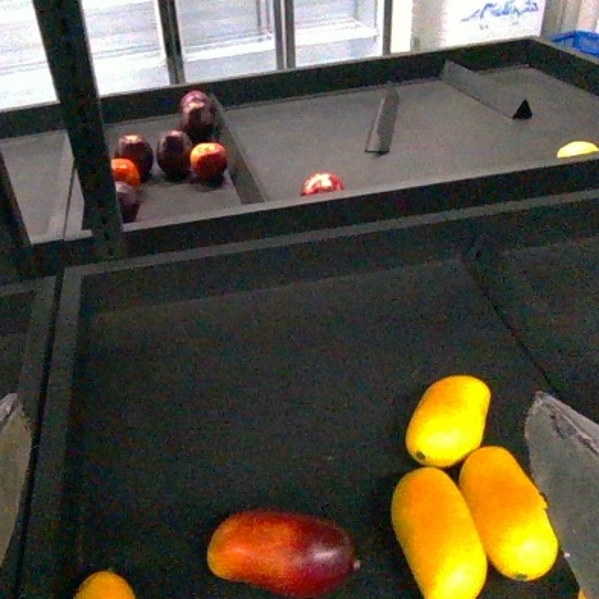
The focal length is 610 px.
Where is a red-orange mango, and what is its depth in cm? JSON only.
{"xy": [281, 550], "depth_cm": 49.3}
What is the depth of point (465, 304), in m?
0.80
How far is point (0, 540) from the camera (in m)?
0.09
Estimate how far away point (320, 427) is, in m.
0.65
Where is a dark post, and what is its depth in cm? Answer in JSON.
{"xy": [67, 66], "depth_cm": 73.0}
